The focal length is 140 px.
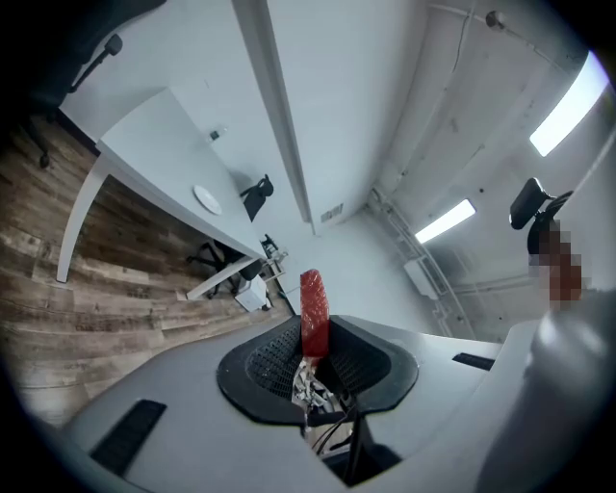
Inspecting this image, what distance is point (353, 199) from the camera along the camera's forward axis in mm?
3007

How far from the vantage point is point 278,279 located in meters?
3.415

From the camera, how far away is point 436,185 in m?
1.729

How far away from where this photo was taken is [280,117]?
106.2 cm

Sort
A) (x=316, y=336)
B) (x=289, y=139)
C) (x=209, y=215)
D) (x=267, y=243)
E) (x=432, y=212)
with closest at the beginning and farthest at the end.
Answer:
1. (x=316, y=336)
2. (x=209, y=215)
3. (x=289, y=139)
4. (x=267, y=243)
5. (x=432, y=212)

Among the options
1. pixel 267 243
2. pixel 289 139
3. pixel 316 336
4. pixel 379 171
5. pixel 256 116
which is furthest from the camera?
pixel 379 171

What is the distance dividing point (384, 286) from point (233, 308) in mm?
3058

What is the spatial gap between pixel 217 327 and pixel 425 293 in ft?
12.368

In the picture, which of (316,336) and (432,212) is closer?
(316,336)

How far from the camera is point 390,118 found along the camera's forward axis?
1406 mm

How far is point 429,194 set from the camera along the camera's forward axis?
192.7 cm

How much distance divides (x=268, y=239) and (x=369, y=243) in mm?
2593

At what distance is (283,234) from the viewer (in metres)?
3.060

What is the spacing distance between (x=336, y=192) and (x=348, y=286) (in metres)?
2.058

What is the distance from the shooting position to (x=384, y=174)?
240.8 centimetres

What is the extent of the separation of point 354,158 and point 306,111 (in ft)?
3.581

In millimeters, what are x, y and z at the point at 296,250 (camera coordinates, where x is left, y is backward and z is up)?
(346, -3590, -139)

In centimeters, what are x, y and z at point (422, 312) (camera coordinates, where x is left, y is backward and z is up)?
(-261.3, -276.2, -158.4)

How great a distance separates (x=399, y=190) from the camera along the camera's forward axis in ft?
8.093

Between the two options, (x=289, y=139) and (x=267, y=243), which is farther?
(x=267, y=243)

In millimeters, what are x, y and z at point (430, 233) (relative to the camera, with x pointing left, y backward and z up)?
(-1815, -1844, 178)

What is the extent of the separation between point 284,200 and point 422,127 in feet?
7.040

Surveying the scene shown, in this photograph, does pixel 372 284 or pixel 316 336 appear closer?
pixel 316 336
